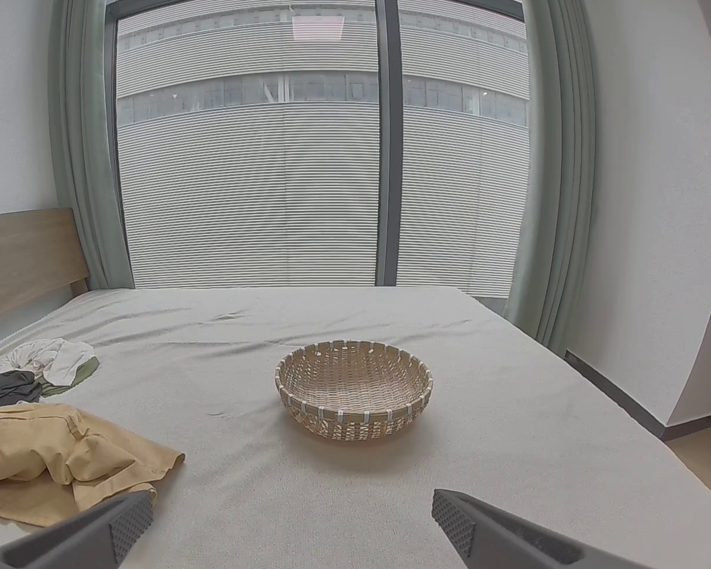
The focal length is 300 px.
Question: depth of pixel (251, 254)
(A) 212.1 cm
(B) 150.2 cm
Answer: B

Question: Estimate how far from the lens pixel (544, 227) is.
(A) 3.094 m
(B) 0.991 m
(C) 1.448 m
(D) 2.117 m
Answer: C

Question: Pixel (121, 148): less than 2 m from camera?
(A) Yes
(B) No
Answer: A

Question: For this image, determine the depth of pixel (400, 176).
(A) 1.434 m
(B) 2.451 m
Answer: A

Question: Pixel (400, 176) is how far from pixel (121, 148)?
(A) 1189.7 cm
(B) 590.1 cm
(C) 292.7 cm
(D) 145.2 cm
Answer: D

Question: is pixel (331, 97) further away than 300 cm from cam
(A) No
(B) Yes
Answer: A

